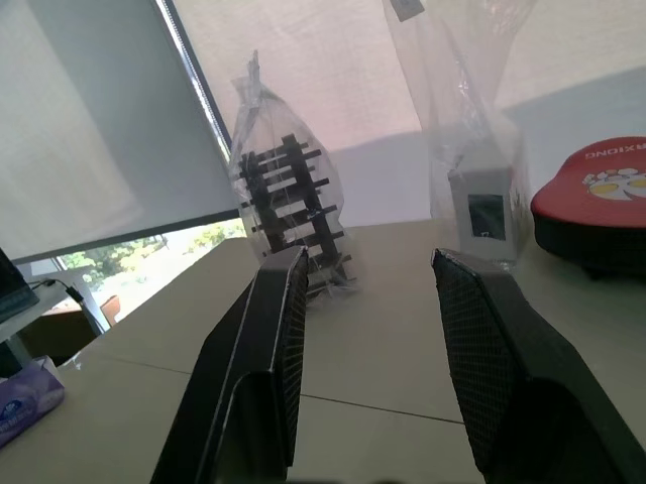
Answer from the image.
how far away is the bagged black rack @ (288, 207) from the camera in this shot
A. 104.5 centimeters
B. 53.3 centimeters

B.

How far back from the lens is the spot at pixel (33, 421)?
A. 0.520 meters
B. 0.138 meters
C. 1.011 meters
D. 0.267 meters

A.

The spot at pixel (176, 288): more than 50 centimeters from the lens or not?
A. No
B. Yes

B.

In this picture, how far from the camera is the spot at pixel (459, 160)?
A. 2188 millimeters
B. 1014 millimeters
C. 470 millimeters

C.

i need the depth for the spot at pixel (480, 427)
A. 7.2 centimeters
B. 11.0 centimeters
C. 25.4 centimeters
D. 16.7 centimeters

A.

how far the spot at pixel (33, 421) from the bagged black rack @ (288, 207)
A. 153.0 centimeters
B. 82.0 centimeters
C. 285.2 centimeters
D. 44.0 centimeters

D.

